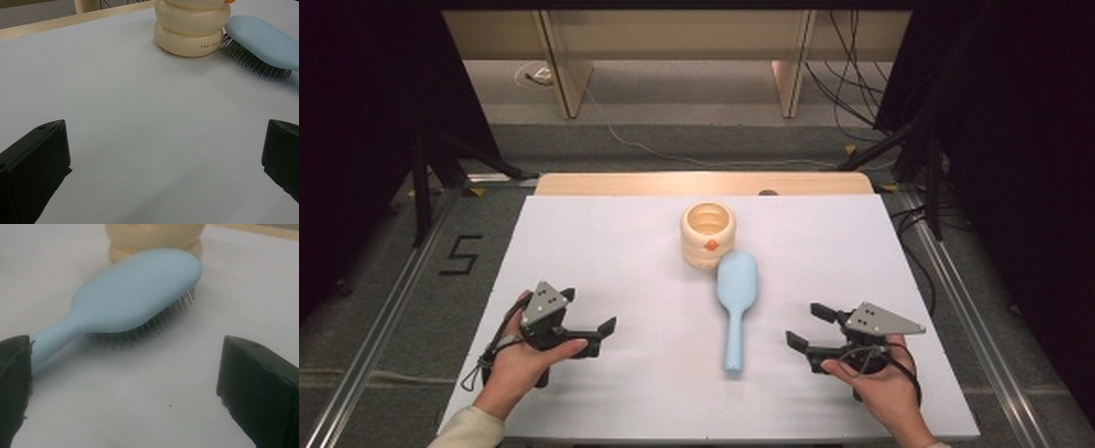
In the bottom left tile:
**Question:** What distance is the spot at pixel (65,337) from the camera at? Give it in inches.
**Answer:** 7.6 in.

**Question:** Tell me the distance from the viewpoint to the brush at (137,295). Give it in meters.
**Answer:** 0.212 m.

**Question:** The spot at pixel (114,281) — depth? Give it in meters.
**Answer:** 0.221 m.

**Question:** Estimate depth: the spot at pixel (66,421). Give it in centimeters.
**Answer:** 16.7 cm.

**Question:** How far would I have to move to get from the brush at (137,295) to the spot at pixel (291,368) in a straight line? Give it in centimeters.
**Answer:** 14.2 cm.

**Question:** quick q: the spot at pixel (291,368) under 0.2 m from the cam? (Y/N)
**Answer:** Y.

